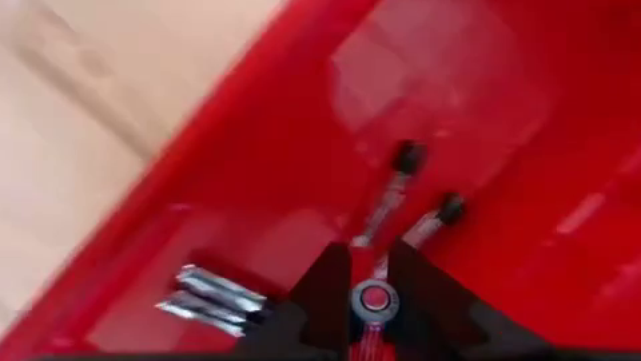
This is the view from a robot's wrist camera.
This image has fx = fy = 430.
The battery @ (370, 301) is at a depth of 87 mm.
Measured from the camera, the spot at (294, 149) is 163 mm away.
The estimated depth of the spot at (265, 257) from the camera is 171 mm.
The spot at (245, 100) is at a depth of 157 mm.
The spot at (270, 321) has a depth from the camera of 65 mm.
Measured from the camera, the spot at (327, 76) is 158 mm away.
